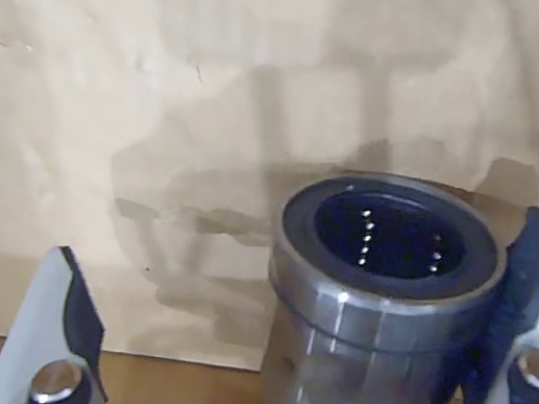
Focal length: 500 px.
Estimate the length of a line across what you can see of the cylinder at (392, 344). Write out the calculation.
Physical size ≈ 3.7 cm
Endpoints: (276, 306), (458, 367)
Size in pixels = √((458 - 276)² + (367 - 306)²) = 192 px
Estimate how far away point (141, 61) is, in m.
0.118
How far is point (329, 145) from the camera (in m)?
0.126
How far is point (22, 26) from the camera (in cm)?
11.6
